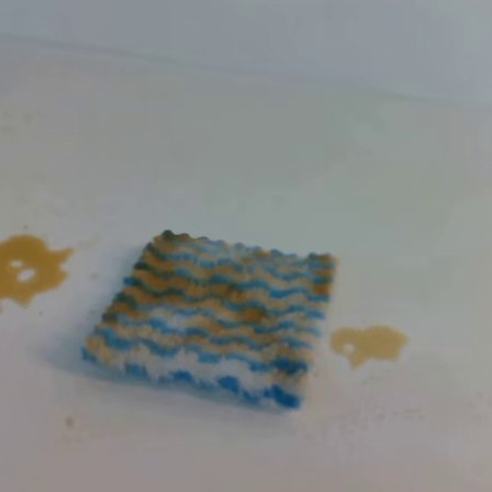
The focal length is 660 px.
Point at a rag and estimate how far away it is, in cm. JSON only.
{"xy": [213, 316], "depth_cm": 33.0}
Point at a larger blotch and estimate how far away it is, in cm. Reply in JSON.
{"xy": [19, 269], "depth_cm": 34.7}
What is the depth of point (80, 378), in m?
0.299
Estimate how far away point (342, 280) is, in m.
0.376
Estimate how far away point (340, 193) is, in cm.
44.1
